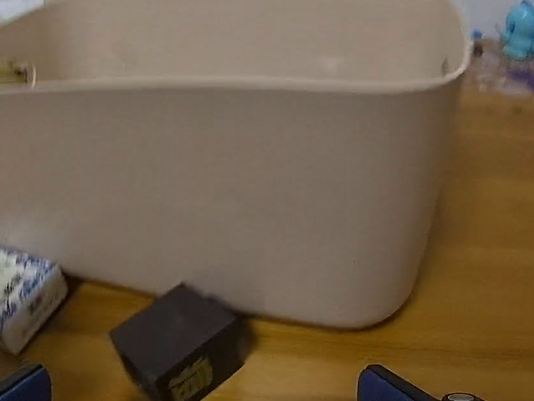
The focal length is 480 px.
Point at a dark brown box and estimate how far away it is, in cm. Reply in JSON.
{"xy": [186, 356], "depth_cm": 16.5}
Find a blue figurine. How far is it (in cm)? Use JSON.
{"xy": [521, 28], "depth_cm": 40.9}
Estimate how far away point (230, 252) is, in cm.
17.6
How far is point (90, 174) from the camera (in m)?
0.171
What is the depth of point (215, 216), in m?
0.164
